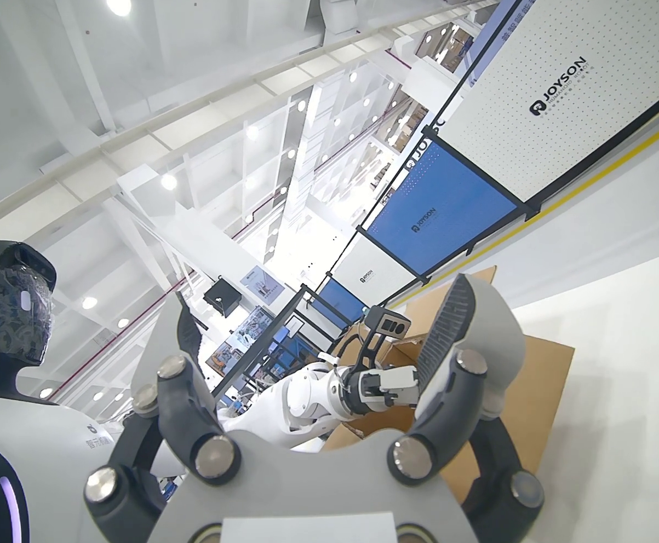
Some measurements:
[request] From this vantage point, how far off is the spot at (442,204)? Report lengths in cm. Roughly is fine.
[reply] 266 centimetres
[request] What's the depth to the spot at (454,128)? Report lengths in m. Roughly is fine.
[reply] 2.15 metres
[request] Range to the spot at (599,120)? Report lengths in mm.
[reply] 1602 millimetres
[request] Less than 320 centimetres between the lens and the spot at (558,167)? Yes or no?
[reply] Yes
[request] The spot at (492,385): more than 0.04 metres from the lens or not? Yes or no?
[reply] Yes
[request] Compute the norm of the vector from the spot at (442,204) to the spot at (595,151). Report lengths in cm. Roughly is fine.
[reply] 121 centimetres
